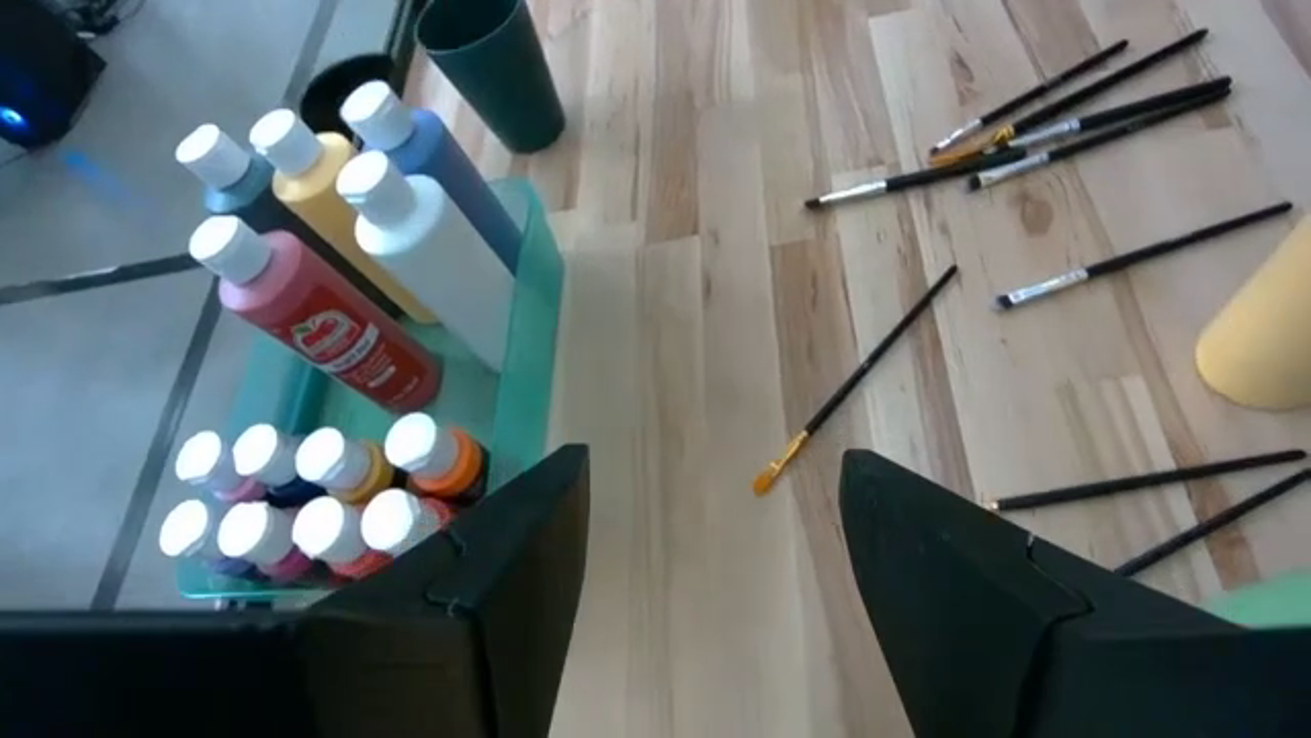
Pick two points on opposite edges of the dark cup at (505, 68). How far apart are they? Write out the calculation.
Physical size ≈ 6.7 cm
Endpoints: (455, 86), (544, 55)
Size in the image = √((544 - 455)² + (86 - 55)²) = 94 px
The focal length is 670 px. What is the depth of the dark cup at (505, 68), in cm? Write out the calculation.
Depth = focal length × physical size / size in the image = 670 × 6.7 / 94 = 47.8 cm
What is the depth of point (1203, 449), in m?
0.302
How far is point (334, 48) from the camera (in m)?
2.368
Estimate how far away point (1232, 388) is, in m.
0.302
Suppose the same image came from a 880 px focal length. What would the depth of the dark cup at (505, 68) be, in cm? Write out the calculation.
Depth = focal length × physical size / size in the image = 880 × 6.7 / 94 = 62.7 cm
